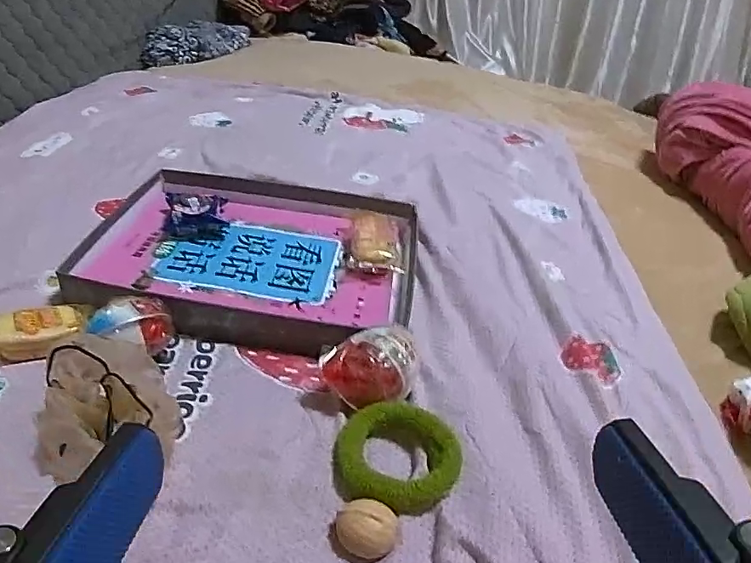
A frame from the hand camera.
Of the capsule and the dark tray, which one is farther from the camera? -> The dark tray.
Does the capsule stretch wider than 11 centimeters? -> No.
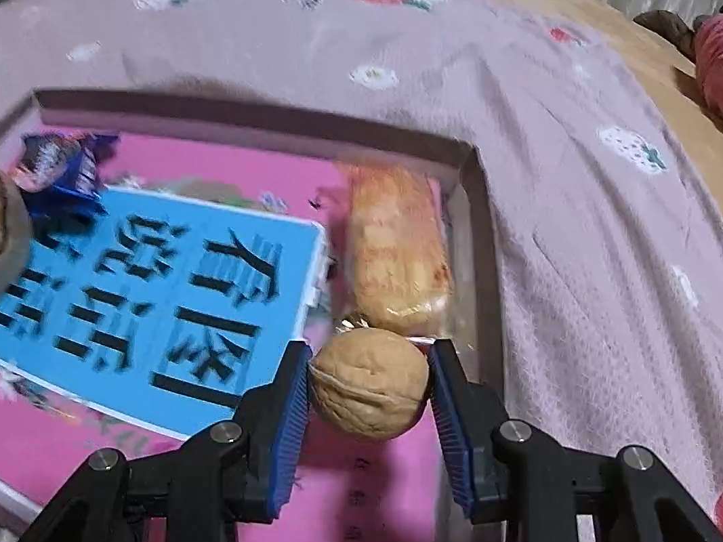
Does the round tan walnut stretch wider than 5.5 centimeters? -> No.
